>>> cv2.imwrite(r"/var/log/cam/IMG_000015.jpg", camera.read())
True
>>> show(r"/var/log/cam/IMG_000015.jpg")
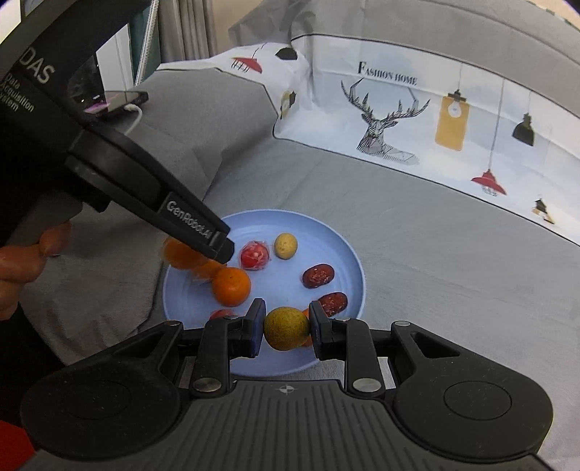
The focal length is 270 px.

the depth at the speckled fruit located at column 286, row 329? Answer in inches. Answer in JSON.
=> {"value_in": 4.7}
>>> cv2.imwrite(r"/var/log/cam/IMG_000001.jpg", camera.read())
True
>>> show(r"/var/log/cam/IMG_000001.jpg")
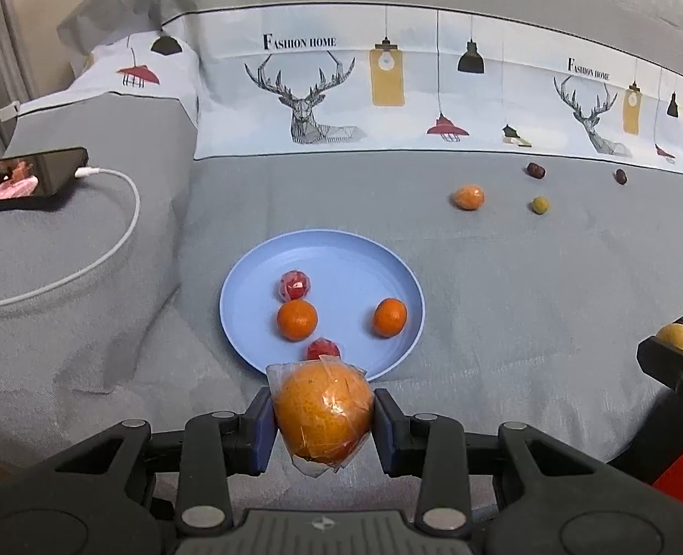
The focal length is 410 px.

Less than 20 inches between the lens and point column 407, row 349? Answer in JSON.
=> {"value": true}
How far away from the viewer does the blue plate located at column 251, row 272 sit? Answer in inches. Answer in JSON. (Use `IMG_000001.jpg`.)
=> {"value_in": 16.8}
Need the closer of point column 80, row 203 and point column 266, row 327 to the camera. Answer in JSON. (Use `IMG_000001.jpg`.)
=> {"value": "point column 80, row 203"}
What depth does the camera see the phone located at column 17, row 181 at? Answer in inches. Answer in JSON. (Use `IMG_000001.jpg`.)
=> {"value_in": 10.8}
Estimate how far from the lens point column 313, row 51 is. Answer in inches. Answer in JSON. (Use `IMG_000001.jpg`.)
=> {"value_in": 25.2}
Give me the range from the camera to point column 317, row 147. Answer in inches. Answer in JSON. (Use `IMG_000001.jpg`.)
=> {"value_in": 25.0}
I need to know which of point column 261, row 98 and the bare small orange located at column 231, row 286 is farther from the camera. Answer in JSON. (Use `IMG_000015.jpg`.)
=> {"value": "point column 261, row 98"}
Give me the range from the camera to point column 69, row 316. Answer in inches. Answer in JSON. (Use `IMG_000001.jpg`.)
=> {"value_in": 9.2}
